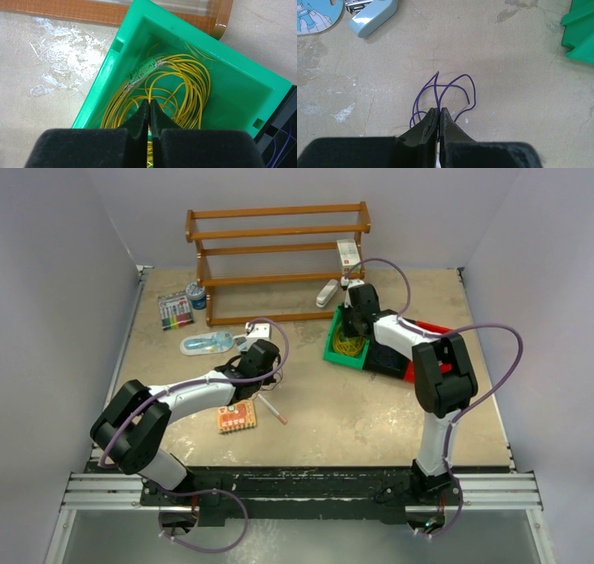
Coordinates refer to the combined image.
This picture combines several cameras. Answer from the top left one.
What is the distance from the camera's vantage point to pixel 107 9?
151 millimetres

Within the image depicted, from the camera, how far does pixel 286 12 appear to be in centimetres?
16.5

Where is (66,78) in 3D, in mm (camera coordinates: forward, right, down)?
(189, -107, -11)

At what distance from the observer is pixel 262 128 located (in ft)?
0.35

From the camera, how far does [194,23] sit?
0.15 m

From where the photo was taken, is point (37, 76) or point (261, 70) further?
point (37, 76)

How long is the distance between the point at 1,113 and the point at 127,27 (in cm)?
22.5

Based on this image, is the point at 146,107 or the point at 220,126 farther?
the point at 220,126

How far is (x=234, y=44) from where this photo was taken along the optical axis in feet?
0.57

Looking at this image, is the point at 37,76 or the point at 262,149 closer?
the point at 262,149

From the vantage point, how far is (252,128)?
0.11m

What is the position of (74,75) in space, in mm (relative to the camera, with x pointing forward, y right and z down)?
(188, -95, -14)

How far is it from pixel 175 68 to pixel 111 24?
7.9cm

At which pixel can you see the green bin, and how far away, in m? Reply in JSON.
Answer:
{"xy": [241, 91], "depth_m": 0.126}

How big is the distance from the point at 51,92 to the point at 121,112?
110 mm

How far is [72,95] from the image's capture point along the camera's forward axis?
0.19m

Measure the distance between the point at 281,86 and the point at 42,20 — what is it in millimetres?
244

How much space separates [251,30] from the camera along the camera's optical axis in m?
0.17
